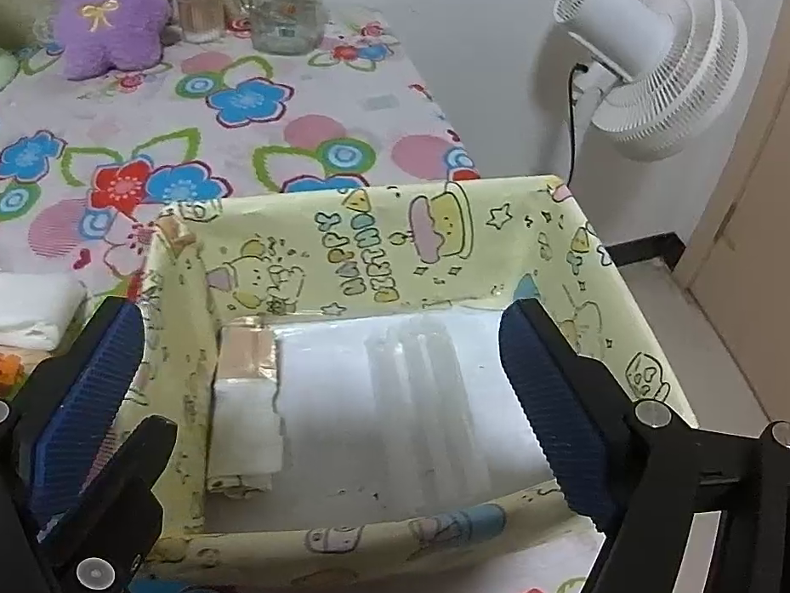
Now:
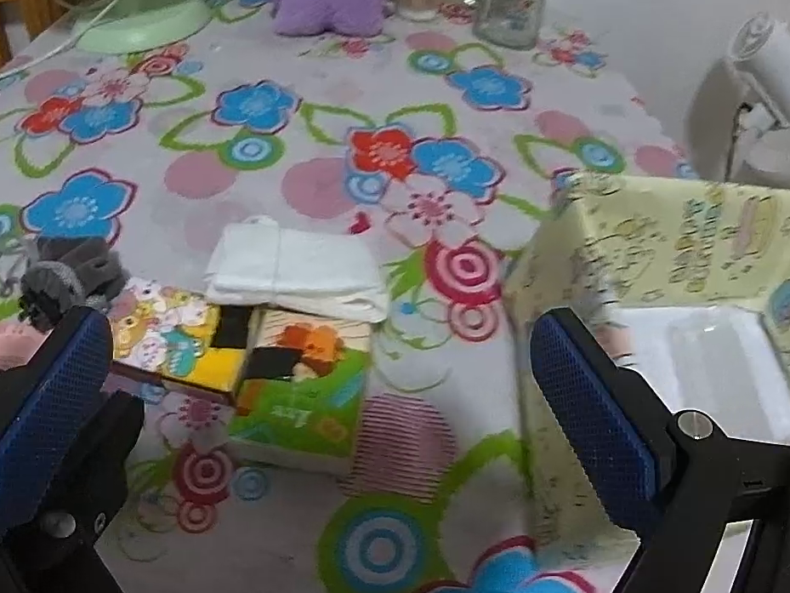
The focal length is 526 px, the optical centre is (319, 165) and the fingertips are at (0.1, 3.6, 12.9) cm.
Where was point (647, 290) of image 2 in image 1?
[323, 305]
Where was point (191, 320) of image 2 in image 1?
out of view
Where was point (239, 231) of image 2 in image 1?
out of view
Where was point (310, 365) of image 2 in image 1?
out of view
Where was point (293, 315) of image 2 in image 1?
out of view
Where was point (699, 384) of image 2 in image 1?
[403, 398]
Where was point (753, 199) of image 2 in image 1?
[420, 199]
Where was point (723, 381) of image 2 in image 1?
[437, 395]
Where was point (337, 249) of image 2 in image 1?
[27, 288]
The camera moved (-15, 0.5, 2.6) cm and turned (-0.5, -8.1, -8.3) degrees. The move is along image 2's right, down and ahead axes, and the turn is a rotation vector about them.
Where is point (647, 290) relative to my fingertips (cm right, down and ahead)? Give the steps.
Same point in image 1: (323, 305)
Lens distortion: too large to triangulate
Depth by eye ≈ 23.8 cm
Right of the camera ≈ 17.7 cm
Down from the camera ≈ 6.8 cm
Offset = (right, down, depth) - fingertips = (17.7, 6.8, 23.8) - (0.1, 3.6, 12.9) = (17.6, 3.2, 10.9) cm
Between the fingers? no
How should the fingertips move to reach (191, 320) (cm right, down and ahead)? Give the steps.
Same point in image 1: out of view, so can't triangulate
Depth by eye ≈ 24.4 cm
Right of the camera ≈ -6.3 cm
Down from the camera ≈ 7.6 cm
Offset = (right, down, depth) - fingertips = (-6.3, 7.6, 24.4) - (0.1, 3.6, 12.9) = (-6.4, 4.0, 11.5) cm
Between the fingers? no
